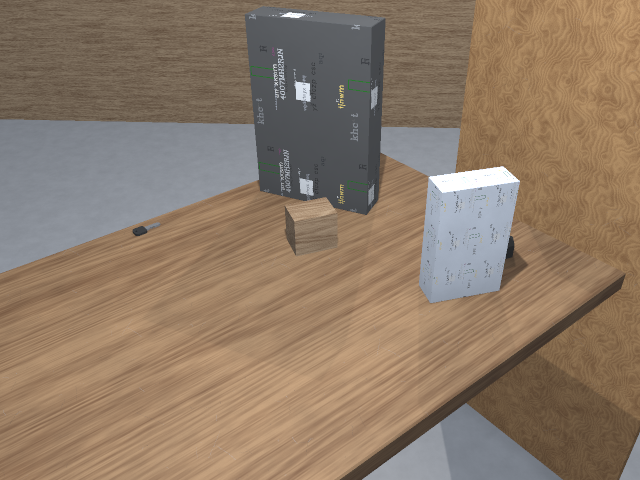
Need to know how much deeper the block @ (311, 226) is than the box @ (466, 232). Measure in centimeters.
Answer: 12.3 centimetres
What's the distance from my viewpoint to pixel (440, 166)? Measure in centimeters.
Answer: 294.7 centimetres
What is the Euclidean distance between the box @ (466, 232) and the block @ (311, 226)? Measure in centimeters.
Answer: 22.3 centimetres
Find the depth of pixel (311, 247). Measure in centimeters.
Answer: 84.6 centimetres
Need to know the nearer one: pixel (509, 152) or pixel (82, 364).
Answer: pixel (82, 364)
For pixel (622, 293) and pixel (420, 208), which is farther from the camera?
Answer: pixel (622, 293)
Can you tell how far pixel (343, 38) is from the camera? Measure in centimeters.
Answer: 79.8 centimetres
